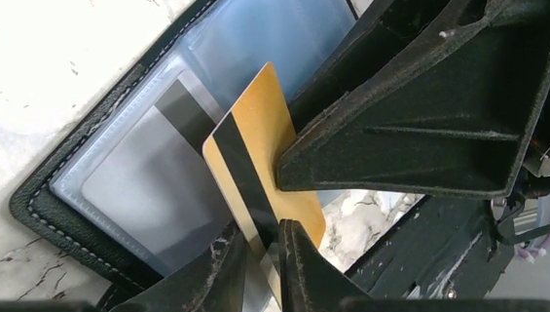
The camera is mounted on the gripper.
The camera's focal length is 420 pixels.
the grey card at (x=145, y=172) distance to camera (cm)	14.2
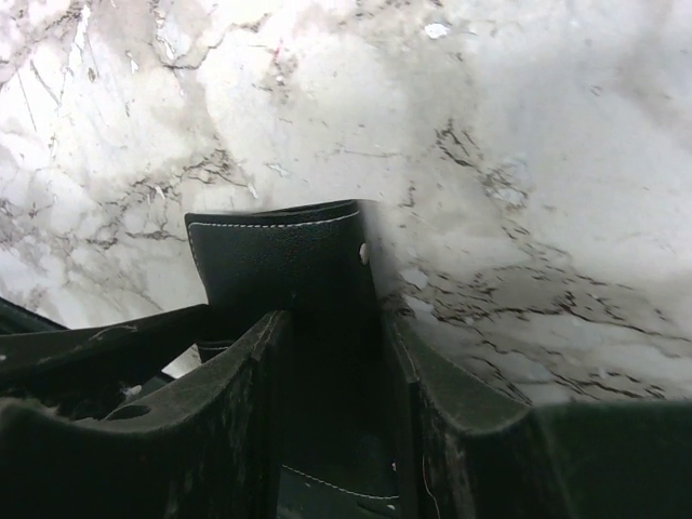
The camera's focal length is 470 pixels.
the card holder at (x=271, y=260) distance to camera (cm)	15.4
